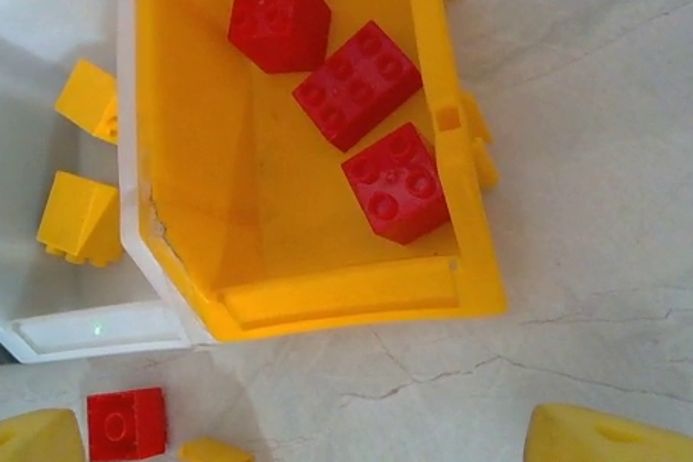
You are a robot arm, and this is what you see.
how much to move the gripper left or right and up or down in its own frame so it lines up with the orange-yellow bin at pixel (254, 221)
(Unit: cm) To line the gripper up with the orange-yellow bin at pixel (254, 221) in its own frame, it should move 2.0 centimetres to the left and 5.8 centimetres down.
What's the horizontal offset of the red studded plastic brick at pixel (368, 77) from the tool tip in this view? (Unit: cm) 3.0 centimetres to the right to line up with the red studded plastic brick at pixel (368, 77).
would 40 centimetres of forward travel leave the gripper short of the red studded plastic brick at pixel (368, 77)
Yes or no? no
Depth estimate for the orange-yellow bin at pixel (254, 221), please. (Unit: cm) 28.6 centimetres.
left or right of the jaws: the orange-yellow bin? I'd say left.
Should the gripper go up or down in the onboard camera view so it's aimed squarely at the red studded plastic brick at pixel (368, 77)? Head up to aim at the red studded plastic brick at pixel (368, 77).
